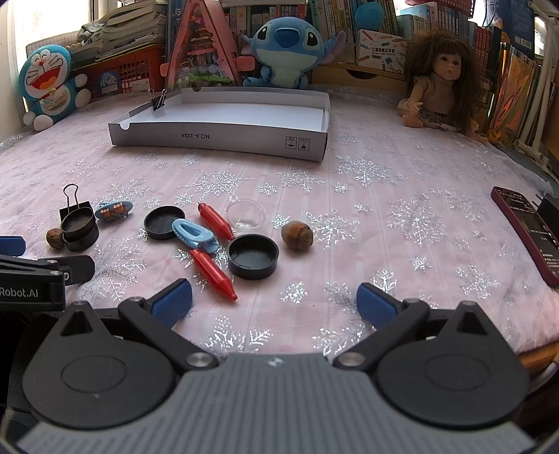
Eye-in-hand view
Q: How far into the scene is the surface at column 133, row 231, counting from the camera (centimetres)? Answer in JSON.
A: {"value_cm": 18.8}
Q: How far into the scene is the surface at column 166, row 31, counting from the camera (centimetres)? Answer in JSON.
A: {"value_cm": 49.0}
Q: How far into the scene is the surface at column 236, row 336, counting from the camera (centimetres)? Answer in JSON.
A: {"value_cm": 13.2}
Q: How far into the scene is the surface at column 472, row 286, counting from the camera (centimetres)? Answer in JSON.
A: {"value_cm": 15.6}
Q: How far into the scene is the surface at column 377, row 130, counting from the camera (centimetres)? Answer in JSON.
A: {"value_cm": 38.9}
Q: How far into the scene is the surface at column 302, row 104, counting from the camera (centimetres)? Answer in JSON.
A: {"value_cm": 45.2}
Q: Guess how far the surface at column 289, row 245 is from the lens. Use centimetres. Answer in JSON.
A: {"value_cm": 18.2}
